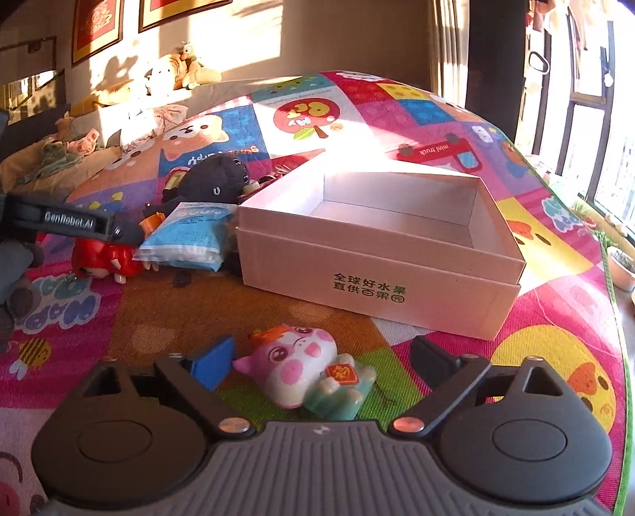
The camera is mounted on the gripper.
Q: Checking: how far is the surface at x=291, y=454 from my camera right now? Answer in mm. Roughly is fine. Return JSON.
A: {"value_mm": 48}
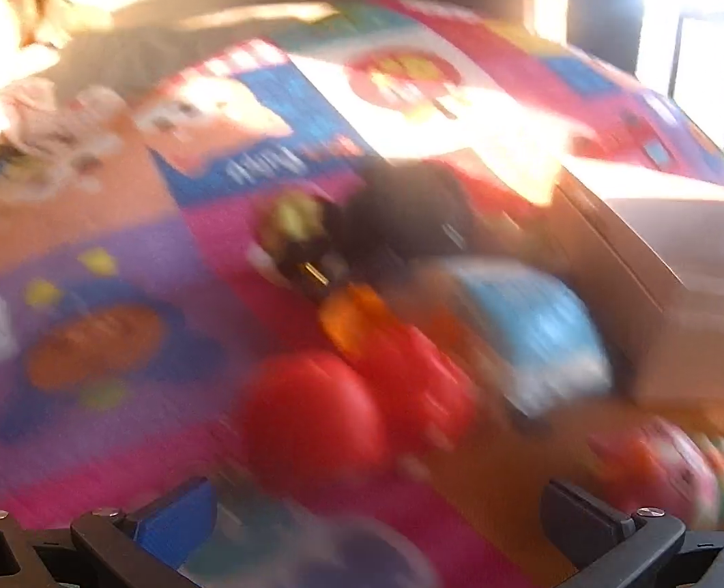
Q: Checking: how far is the surface at x=147, y=240 from my camera right now? Answer in mm. Roughly is fine. Return JSON.
A: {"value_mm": 334}
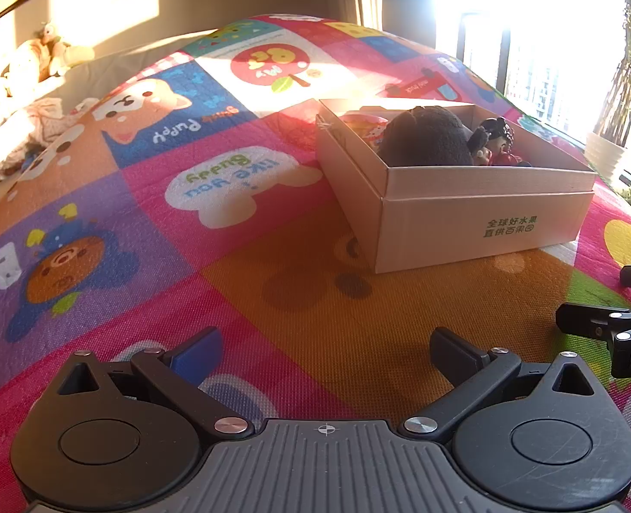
Q: Checking: how far is the surface at x=515, y=226 from my camera right now? Answer in mm. Roughly is fine. Return JSON.
A: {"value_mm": 189}
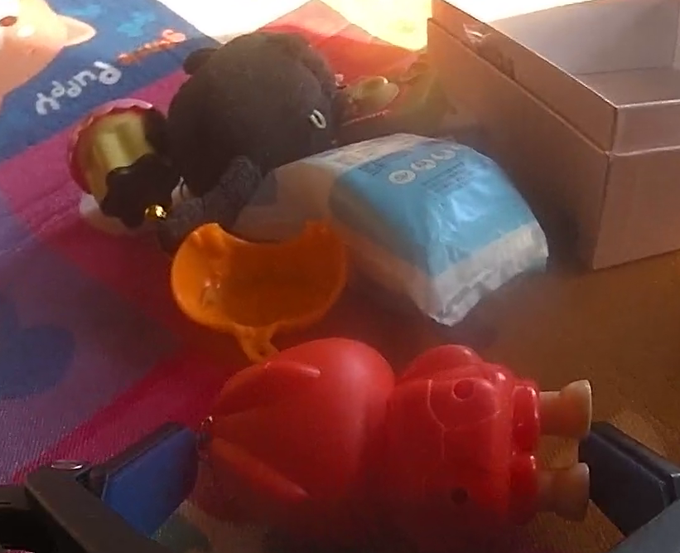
Q: Checking: how far is the surface at x=619, y=229 from my camera right now? Answer in mm. Roughly is fine. Return JSON.
A: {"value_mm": 215}
